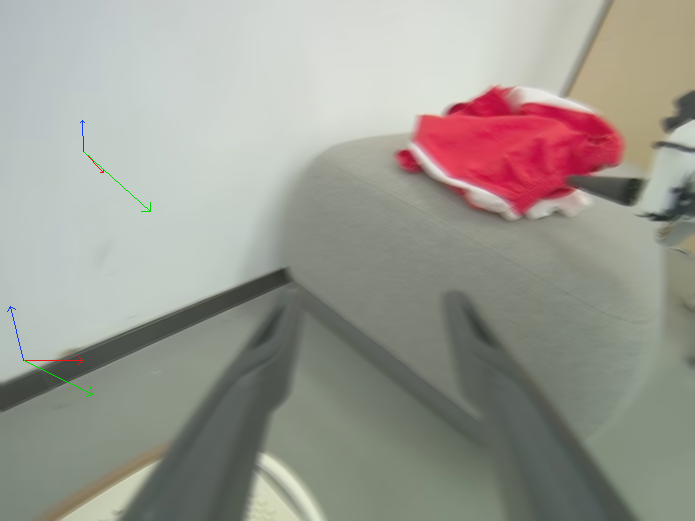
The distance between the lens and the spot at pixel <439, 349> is 472 mm.
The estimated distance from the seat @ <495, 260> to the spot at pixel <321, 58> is 392 mm.
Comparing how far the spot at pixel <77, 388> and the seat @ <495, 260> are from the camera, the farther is the spot at pixel <77, 388>.
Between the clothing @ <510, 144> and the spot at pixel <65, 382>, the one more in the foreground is the clothing @ <510, 144>.
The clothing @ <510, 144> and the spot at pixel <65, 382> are 681 mm apart.
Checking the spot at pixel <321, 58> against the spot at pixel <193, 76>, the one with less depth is the spot at pixel <193, 76>.
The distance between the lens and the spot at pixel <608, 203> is 518 mm.
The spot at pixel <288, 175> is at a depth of 621 mm.
